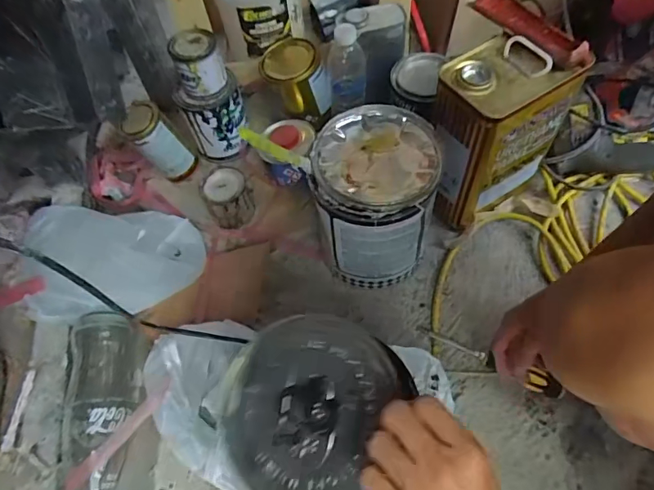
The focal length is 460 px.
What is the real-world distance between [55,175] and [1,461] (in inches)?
16.22

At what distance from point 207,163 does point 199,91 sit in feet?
0.48

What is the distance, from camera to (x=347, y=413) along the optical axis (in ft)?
1.19

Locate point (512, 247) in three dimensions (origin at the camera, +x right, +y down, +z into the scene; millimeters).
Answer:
(287, 3, 706)

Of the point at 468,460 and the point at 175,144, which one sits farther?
the point at 175,144

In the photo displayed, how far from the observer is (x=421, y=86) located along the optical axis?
27.69 inches

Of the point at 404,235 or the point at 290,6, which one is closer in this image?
the point at 404,235

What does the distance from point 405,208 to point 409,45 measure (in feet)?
1.51

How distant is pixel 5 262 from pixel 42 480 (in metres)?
0.35

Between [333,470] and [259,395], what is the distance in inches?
3.36

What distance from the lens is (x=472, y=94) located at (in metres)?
0.53

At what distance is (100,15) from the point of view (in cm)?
53.7

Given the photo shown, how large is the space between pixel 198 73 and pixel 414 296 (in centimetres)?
46.2

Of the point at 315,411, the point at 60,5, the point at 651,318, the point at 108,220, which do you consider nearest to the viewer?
the point at 651,318

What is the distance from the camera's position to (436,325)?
2.149 feet

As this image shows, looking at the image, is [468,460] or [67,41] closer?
[468,460]

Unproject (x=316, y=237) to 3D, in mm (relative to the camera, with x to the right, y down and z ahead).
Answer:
(-17, -13, 749)

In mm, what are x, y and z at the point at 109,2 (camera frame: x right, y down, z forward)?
(-334, -375, 705)

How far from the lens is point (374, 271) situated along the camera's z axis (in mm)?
637

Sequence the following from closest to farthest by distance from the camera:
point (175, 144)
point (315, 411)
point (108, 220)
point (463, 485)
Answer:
1. point (463, 485)
2. point (315, 411)
3. point (108, 220)
4. point (175, 144)

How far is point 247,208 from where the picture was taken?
2.426ft

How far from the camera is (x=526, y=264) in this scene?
2.262 feet

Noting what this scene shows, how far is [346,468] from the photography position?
0.35 metres
